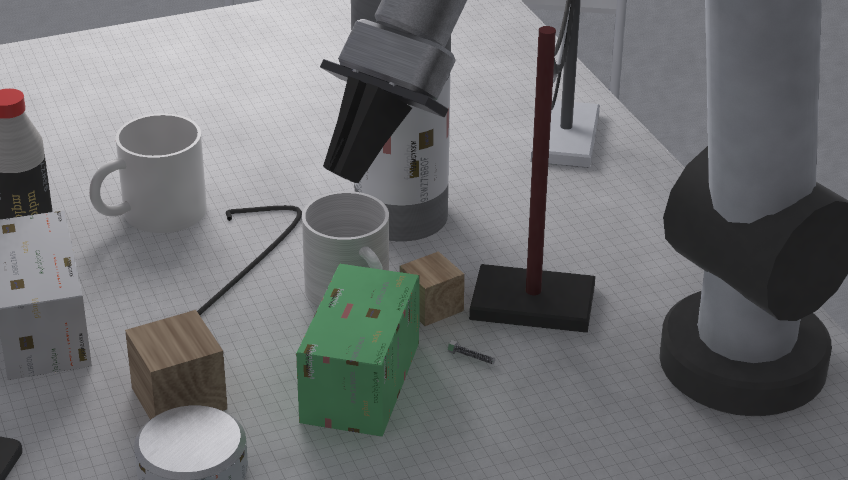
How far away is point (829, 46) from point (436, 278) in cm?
192.6

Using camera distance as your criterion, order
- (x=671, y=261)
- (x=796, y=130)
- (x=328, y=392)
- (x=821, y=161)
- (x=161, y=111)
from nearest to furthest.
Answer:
1. (x=796, y=130)
2. (x=328, y=392)
3. (x=671, y=261)
4. (x=161, y=111)
5. (x=821, y=161)

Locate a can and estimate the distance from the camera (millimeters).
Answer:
(191,446), 1310 millimeters

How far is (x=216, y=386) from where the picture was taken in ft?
4.53

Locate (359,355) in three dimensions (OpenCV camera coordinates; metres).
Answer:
(-0.050, 0.090, 1.343)

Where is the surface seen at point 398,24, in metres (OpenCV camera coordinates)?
(-0.015, -0.130, 1.046)

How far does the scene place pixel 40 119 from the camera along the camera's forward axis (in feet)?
5.83

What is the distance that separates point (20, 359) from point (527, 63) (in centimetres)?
70.2

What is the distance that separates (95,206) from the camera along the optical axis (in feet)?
5.18

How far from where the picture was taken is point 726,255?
133.6cm

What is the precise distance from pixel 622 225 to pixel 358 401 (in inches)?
15.06

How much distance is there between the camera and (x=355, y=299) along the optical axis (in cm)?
140.3

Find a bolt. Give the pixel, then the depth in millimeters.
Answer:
(471, 353), 1452 millimeters

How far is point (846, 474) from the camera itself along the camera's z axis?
134.1cm

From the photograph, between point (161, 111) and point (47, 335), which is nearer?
point (47, 335)

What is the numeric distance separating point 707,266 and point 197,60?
729mm

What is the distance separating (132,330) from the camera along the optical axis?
4.550 ft

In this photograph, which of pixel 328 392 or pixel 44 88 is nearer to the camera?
pixel 328 392

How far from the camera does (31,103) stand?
180.2 cm
